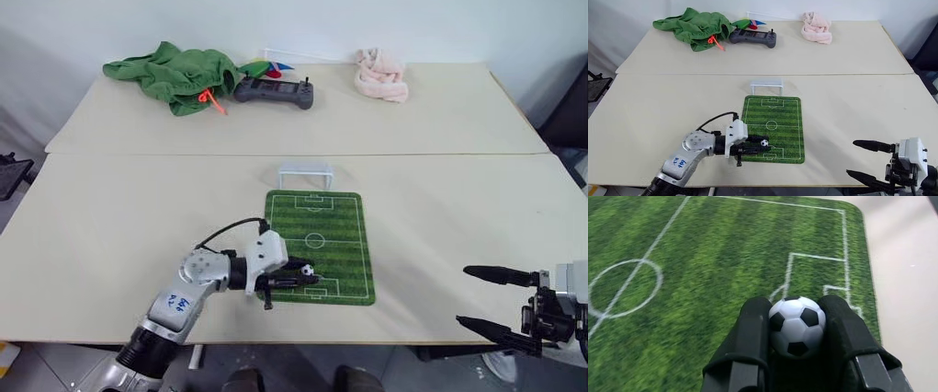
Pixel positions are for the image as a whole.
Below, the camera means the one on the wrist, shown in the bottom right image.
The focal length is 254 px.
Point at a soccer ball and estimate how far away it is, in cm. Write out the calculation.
Pixel: (795, 325)
Edges: (796, 298), (800, 358)
Apparent size = √((800 - 796)² + (358 - 298)²) = 60 px
Real size ≈ 2.0 cm
Distance = focal length · real size / apparent size = 254 · 2.0 / 60 = 8.5 cm
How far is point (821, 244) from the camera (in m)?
0.150
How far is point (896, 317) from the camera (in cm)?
11.7
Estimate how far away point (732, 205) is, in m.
0.179
